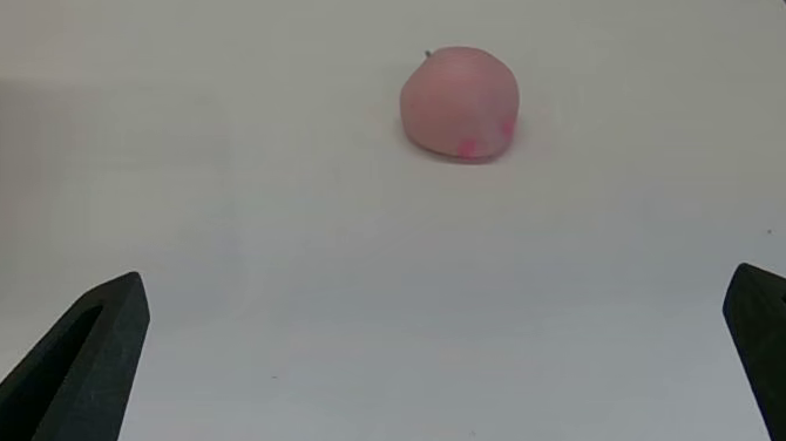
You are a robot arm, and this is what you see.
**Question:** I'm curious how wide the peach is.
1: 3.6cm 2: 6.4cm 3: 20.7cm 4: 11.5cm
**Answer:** 2

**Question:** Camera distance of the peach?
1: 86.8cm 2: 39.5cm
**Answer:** 2

